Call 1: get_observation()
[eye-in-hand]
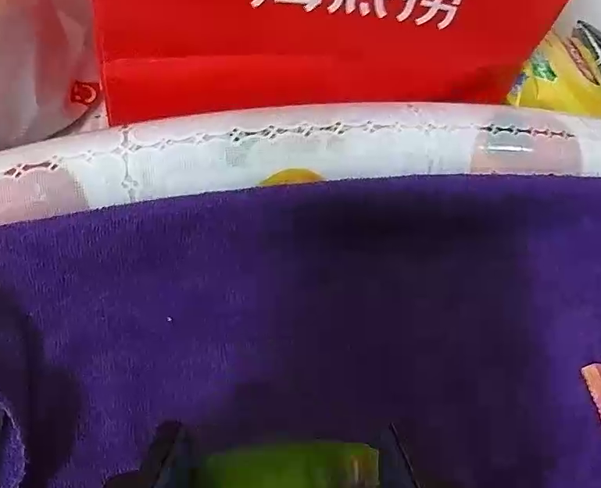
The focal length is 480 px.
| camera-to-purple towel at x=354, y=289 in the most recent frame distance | 0.19m |
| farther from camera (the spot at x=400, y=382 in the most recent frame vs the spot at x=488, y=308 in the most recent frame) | the spot at x=488, y=308 in the most recent frame |
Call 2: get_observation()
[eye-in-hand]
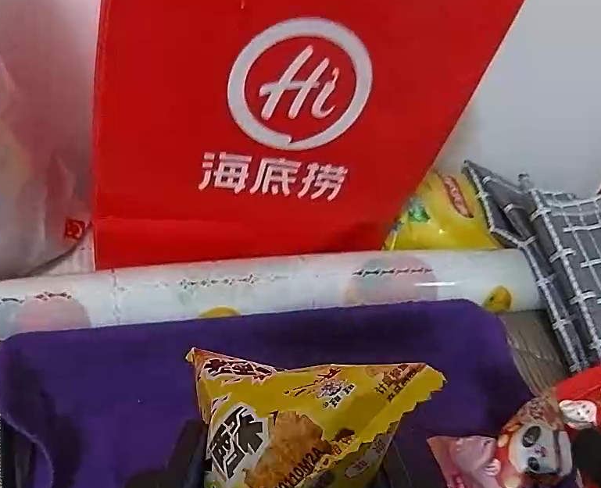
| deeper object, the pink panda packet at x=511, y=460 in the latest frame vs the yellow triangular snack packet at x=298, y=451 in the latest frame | the pink panda packet |
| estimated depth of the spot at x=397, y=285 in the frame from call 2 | 0.34m |
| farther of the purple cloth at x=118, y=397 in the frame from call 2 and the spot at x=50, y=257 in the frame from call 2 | the spot at x=50, y=257 in the frame from call 2 |
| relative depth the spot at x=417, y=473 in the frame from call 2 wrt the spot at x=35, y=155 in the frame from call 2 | -0.19m |
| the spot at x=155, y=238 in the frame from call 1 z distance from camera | 0.17m |
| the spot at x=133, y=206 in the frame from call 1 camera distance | 0.16m |
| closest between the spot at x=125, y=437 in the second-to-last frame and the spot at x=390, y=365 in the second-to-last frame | the spot at x=125, y=437 in the second-to-last frame |
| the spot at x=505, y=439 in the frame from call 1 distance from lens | 0.17m |
